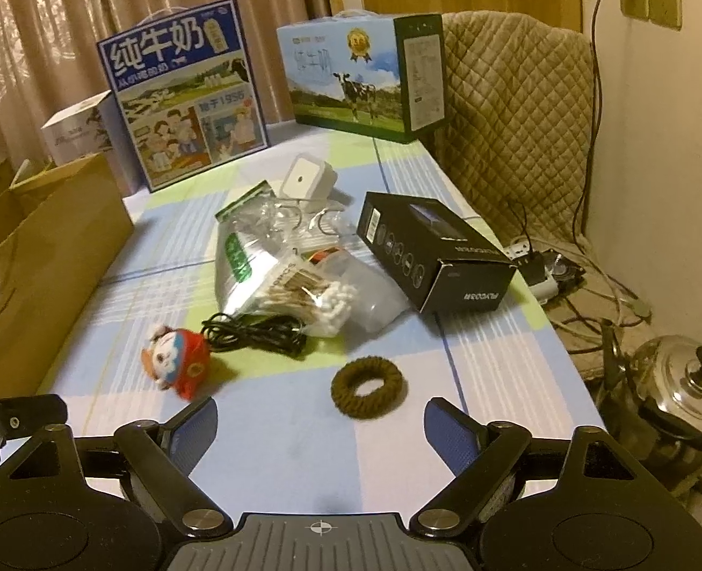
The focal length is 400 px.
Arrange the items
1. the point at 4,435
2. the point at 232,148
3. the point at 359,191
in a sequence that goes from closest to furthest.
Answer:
the point at 4,435 → the point at 359,191 → the point at 232,148

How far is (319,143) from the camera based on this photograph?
0.646 meters

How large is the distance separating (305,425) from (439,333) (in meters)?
0.125

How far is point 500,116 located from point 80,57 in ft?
5.344

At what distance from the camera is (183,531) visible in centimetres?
5.0

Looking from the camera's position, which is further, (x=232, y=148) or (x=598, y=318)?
(x=598, y=318)

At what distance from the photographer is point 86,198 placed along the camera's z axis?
404 mm

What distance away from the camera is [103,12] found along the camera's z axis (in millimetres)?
1074

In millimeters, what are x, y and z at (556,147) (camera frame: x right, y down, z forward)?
(460, -309, 775)

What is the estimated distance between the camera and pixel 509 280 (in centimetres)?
30.0

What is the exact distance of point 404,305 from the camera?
321 mm

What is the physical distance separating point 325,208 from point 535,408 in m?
0.298

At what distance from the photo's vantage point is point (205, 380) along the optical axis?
295 millimetres

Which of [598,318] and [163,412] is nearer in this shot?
[163,412]

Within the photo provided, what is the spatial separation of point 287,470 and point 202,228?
0.349 m

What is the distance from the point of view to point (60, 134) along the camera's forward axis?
51.2cm

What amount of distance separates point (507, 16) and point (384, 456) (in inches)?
31.90

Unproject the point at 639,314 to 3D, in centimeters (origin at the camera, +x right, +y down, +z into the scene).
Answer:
(60.6, 5.1, 67.8)

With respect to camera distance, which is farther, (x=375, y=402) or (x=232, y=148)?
(x=232, y=148)

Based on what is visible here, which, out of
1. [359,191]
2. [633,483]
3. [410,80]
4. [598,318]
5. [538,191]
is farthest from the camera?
[538,191]

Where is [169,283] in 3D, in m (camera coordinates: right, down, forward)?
(-0.196, -0.004, 0.406)

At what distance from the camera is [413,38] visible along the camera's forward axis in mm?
507

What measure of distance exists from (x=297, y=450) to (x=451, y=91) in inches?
27.82
